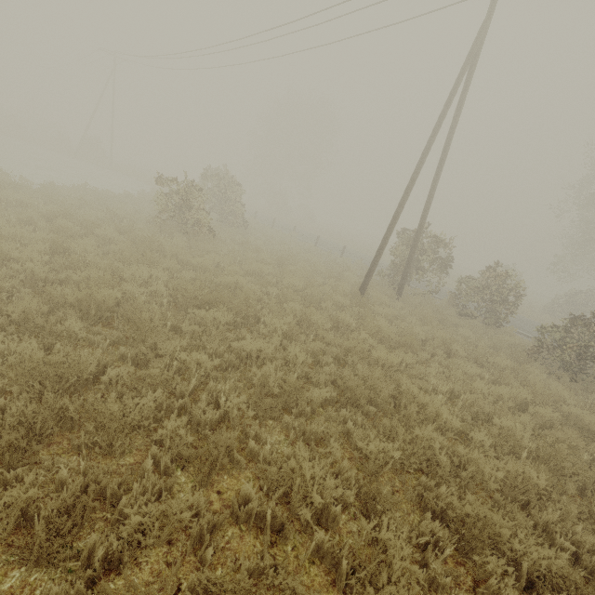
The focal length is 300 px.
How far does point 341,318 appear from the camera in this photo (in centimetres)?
838

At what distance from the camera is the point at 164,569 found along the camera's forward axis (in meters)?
2.50

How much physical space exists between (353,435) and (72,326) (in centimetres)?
458

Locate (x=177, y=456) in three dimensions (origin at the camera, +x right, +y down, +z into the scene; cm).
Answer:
(-136, 179, 335)

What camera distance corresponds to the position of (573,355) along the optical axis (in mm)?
9656

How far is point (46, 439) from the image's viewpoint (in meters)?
3.04

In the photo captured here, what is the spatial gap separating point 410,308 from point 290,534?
1127 cm

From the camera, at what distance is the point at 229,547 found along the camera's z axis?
9.17 feet

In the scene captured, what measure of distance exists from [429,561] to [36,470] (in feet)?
13.2

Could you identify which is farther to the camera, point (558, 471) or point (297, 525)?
point (558, 471)

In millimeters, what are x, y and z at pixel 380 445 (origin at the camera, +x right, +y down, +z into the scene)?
(1050, 1872, 3756)

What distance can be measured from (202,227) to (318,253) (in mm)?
8612

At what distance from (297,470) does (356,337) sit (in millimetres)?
4883

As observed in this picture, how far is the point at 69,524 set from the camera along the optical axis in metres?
2.32

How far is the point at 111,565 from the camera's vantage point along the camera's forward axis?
7.86 feet

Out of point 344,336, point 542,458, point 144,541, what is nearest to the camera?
point 144,541

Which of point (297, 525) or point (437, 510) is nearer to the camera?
point (297, 525)

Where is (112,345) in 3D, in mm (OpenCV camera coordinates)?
(-3133, 813, 5051)

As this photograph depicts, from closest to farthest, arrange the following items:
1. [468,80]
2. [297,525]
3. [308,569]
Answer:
1. [308,569]
2. [297,525]
3. [468,80]

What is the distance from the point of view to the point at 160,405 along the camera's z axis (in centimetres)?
387

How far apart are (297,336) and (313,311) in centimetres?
124

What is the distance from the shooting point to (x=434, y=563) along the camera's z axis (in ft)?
9.78

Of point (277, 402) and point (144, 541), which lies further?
point (277, 402)
